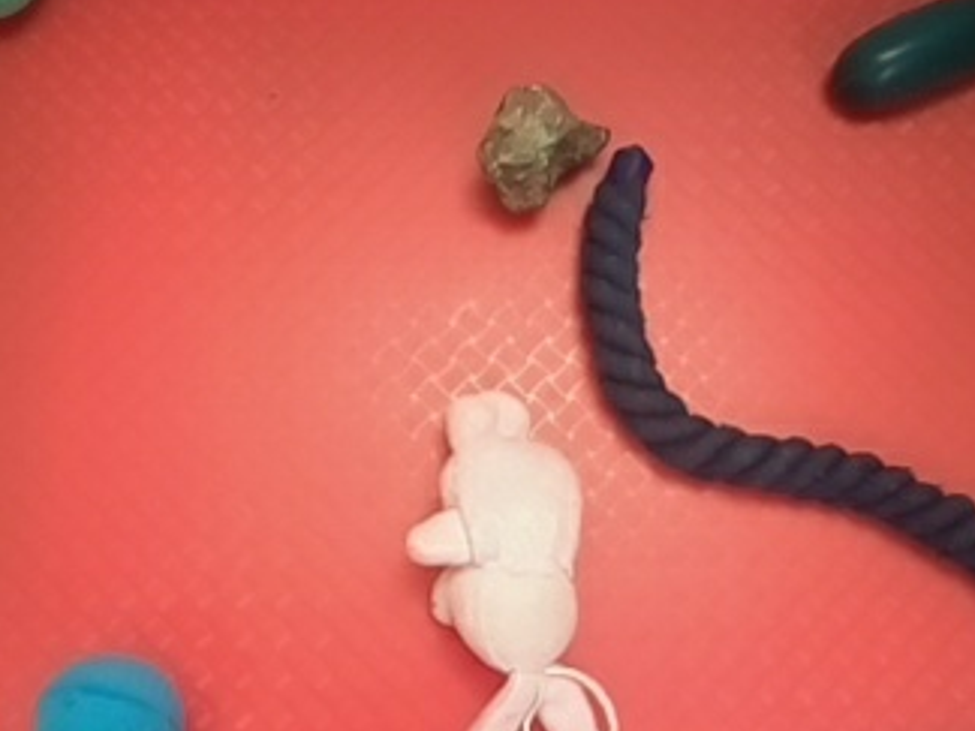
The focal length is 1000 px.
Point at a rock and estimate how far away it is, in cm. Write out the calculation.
Location: (534, 142)
Opposite edges: (491, 187), (569, 108)
Apparent span = √((569 - 491)² + (187 - 108)²) = 111 px
Real span ≈ 3.1 cm
Depth = focal length · real span / apparent span = 1000 · 3.1 / 111 = 27.9 cm
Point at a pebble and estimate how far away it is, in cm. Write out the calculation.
Location: (931, 52)
Opposite edges: (912, 12), (948, 91)
Apparent span = √((948 - 912)² + (91 - 12)²) = 87 px
Real span ≈ 2.7 cm
Depth = focal length · real span / apparent span = 1000 · 2.7 / 87 = 31.0 cm
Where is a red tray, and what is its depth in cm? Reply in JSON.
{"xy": [160, 230], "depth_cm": 30.8}
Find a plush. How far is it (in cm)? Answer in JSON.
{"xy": [519, 549], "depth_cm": 26.3}
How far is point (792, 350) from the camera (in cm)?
30.2
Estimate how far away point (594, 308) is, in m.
0.294
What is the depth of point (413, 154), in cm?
30.9
